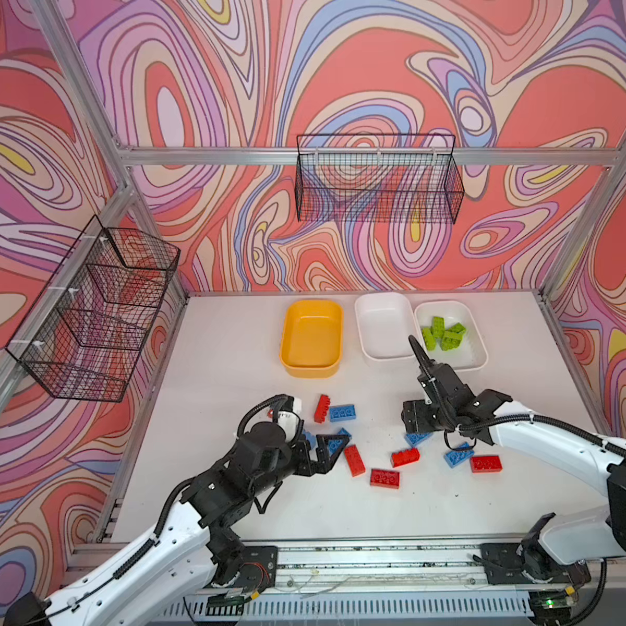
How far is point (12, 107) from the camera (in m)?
0.652
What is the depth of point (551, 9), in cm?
74.9
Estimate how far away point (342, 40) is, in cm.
78.8
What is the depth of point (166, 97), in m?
0.845
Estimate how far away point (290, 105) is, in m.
0.874
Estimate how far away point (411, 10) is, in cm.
75.9
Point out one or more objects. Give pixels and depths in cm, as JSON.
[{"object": "yellow plastic bin", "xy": [312, 345], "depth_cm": 109.5}]
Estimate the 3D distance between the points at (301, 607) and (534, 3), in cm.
123.5
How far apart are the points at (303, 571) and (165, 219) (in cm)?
94.4
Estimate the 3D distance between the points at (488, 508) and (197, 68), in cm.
112.9
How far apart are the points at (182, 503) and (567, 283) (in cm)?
118.7
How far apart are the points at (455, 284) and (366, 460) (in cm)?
67.5
